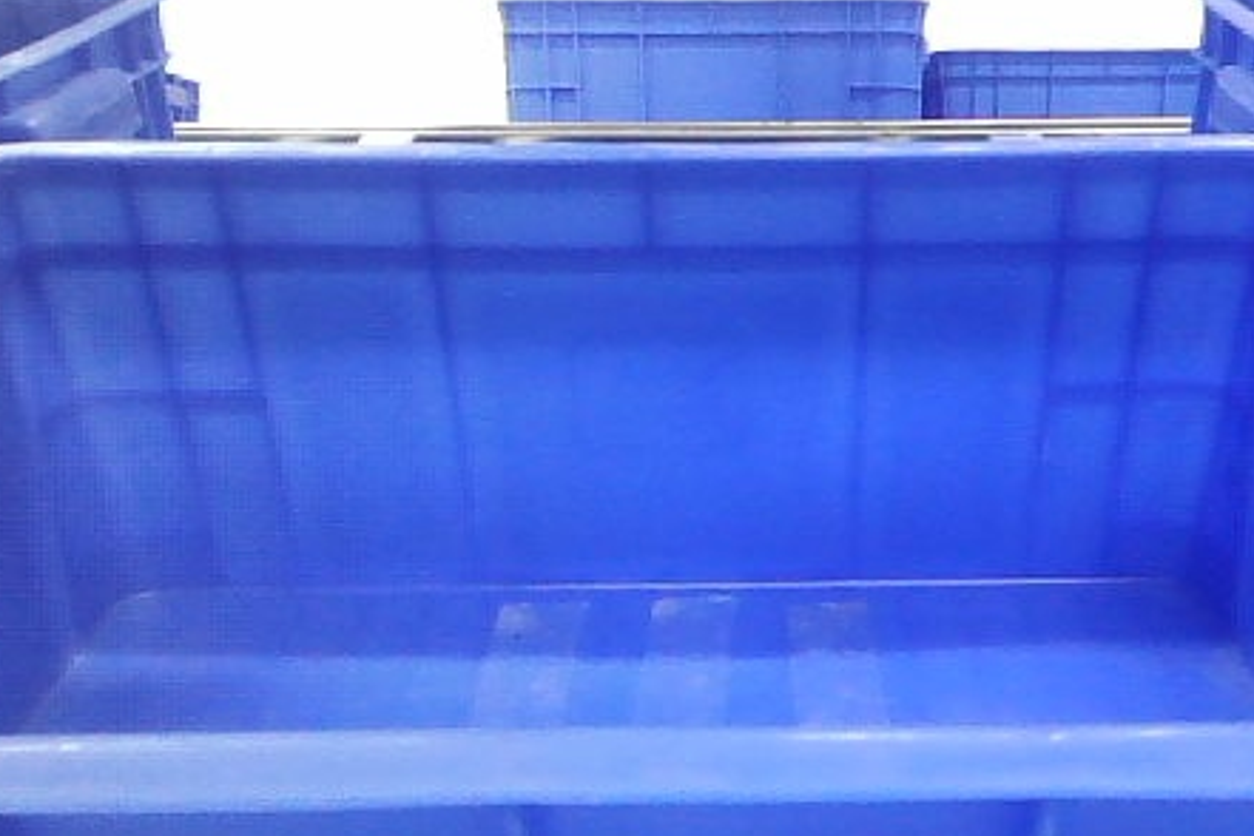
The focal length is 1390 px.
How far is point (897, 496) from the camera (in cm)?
47.1
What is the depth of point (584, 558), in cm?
48.2
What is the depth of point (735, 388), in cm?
45.0
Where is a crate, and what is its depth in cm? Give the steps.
Position in the image: (584, 58)
Edge pixels: (507, 61), (922, 61)
Span in pixels = 922 − 507 = 415 px
Physical span ≈ 34.3 cm
Distance from the camera = focal length × physical span ÷ span in pixels = 1390 × 34.3 ÷ 415 = 114.9 cm
